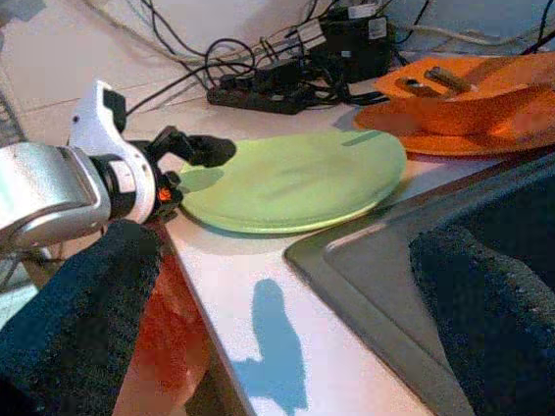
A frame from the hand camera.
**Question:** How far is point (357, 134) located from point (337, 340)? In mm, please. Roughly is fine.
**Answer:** 282

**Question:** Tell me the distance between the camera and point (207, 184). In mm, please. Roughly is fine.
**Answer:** 407

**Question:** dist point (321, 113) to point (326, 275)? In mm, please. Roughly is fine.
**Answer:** 395

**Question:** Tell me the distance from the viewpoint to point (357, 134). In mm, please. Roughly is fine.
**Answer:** 443

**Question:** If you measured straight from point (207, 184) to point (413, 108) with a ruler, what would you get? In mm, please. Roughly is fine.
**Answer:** 228

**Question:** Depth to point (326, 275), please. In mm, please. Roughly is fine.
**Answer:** 260

